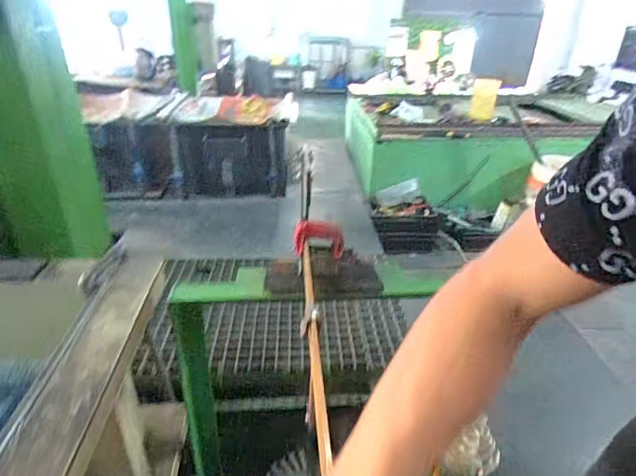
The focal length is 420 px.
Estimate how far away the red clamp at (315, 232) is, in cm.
81.1
